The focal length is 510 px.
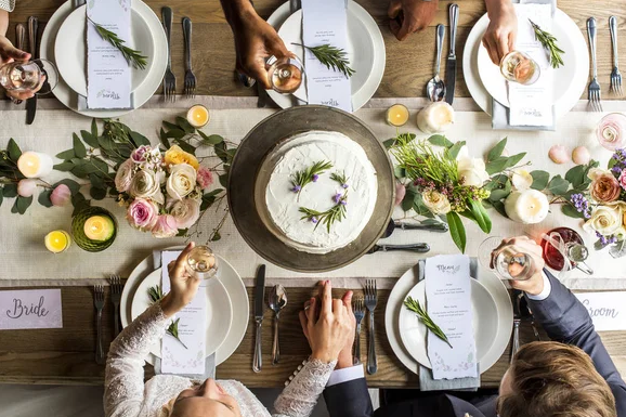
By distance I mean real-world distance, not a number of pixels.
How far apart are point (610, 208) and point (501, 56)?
0.55 meters

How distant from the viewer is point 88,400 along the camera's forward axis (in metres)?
1.95

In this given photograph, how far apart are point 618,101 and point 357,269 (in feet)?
3.30

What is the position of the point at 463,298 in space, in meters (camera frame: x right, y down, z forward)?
(0.48, 0.29, 1.64)

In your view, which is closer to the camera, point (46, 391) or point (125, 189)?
point (125, 189)

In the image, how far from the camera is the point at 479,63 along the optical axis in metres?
1.63

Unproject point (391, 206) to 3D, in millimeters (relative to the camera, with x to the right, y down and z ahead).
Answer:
(216, -6, 1406)

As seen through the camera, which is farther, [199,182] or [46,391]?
[46,391]

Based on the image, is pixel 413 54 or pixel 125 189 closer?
pixel 125 189

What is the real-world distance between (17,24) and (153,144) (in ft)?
1.97

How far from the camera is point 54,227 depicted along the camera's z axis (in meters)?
1.67

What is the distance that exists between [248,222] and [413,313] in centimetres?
62

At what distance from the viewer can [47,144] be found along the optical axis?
1.66 meters

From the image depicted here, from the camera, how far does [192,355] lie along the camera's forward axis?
1.63m

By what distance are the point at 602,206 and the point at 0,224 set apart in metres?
1.87

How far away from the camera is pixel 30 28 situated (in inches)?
65.6

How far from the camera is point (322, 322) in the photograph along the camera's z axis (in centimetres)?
156

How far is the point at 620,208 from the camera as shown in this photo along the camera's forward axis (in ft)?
4.75

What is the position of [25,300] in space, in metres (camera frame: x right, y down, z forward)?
(-0.93, 0.30, 1.66)

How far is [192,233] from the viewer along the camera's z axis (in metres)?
1.65

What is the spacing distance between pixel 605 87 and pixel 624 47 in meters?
0.15
